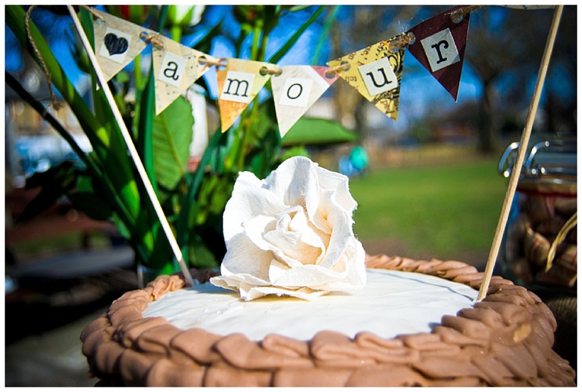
wondering how long the cake at [321, 307] is
In inches, please. Reply in plain English.
The estimated length of the cake at [321, 307] is 8.8 inches.
The cake with brown frosting at [336, 357] — real length? In inches, please. Reply in plain English.
The actual length of the cake with brown frosting at [336, 357] is close to 8.7 inches.
I need the width of the wooden skewer stick at [522, 154]. In inches, please. Reply in plain English.
The span of the wooden skewer stick at [522, 154] from edge to edge is 0.1 inches.
Which is the more distant of the wooden skewer stick at [522, 154] and the cake with brown frosting at [336, 357]? Reply in plain English.
Of the wooden skewer stick at [522, 154] and the cake with brown frosting at [336, 357], the more distant from the viewpoint is the wooden skewer stick.
